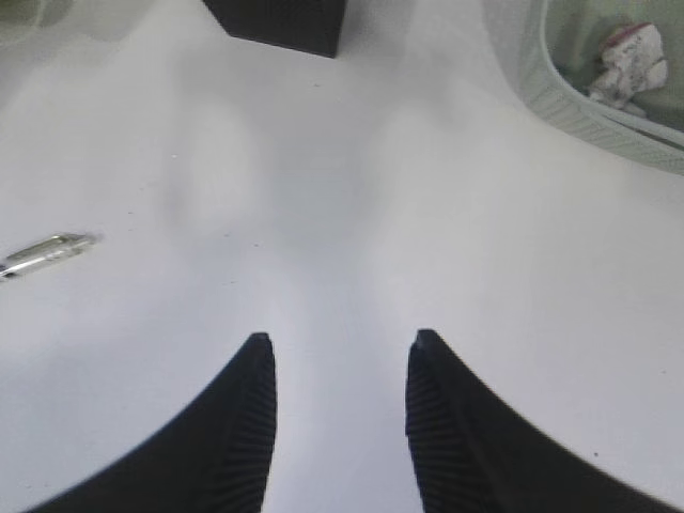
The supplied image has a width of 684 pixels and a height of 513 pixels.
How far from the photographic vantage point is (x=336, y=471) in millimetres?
334

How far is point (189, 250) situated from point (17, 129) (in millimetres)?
140

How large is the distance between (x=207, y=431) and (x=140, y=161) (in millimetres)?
297

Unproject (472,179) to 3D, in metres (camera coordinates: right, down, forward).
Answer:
(0.080, -0.035, 0.327)

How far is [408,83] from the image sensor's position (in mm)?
330

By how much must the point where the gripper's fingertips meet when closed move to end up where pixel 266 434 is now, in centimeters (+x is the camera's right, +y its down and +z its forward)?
(-1.4, 1.4, -1.6)

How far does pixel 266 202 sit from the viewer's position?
337 millimetres

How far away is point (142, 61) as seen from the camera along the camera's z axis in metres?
0.342

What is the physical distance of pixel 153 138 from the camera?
34.2 centimetres

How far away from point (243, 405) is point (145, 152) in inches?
11.45

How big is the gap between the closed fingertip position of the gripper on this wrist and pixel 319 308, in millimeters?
215

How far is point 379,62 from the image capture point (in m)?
0.331

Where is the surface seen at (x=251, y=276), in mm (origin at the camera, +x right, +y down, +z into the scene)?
(-60, 26, 338)

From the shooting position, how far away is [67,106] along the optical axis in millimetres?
346

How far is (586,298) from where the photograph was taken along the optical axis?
0.322 m

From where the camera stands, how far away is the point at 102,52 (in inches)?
13.55

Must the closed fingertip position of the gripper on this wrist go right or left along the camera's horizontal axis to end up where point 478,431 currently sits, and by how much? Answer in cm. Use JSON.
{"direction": "right", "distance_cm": 2.1}

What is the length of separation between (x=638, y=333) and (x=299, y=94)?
0.836 feet

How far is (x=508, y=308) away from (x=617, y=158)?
11.2 centimetres

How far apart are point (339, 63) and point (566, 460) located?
11.76 inches

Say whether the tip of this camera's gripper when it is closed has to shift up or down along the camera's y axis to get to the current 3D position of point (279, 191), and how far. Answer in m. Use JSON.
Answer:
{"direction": "up", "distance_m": 0.054}

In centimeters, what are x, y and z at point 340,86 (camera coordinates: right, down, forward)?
(-0.2, -9.5, 33.3)
